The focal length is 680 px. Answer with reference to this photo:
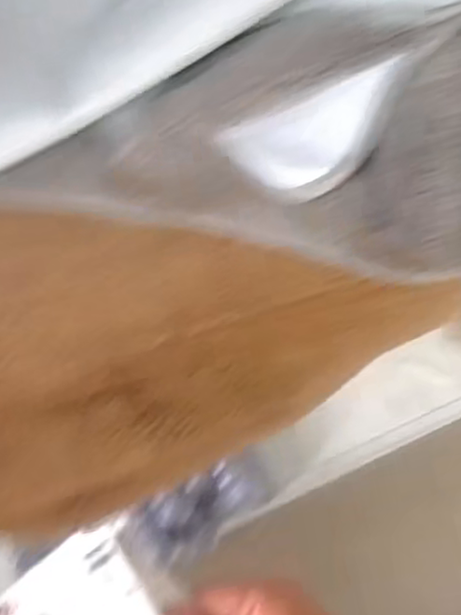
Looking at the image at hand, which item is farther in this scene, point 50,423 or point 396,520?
point 396,520

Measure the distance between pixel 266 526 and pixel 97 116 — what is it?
0.868 meters

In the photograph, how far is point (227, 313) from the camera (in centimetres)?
60.2

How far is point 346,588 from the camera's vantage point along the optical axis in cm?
121.8

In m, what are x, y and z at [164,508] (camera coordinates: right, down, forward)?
(-0.111, 0.346, 1.200)

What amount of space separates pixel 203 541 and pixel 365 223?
83.0 cm

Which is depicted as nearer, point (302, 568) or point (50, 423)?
point (50, 423)

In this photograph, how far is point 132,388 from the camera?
0.607 m

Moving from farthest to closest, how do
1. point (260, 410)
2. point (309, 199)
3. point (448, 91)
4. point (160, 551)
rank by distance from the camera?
point (160, 551)
point (260, 410)
point (309, 199)
point (448, 91)

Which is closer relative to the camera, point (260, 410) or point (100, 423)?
point (100, 423)

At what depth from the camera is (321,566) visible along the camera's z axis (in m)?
1.239

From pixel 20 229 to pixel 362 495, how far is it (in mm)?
886

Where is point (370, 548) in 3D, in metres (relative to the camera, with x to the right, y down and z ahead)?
(0.258, 0.438, 1.235)

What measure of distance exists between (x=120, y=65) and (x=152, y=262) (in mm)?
210

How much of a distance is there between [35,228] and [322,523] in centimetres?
86.7

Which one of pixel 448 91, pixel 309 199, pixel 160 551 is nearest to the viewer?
pixel 448 91

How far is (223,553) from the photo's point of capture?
4.084ft

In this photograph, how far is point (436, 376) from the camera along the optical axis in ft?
4.460

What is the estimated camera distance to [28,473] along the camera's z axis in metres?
0.613

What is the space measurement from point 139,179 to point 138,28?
15.9 centimetres

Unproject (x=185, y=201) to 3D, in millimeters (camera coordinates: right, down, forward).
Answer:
(-40, -97, 617)

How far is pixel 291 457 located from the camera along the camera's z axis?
4.340ft

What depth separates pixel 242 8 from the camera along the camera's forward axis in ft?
2.064
